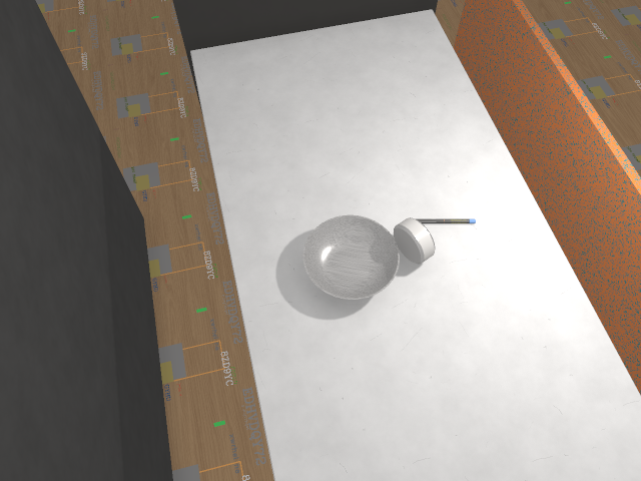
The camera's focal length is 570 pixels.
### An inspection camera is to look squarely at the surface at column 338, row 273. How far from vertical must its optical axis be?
1°

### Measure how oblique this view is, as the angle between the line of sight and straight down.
31°

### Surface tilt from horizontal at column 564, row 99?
90°

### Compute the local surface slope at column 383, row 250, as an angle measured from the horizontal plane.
43°

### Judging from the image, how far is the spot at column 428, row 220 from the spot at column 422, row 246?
120 mm

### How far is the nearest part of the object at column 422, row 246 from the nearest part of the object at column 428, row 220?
36 mm

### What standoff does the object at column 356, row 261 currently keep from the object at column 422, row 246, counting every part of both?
9 mm

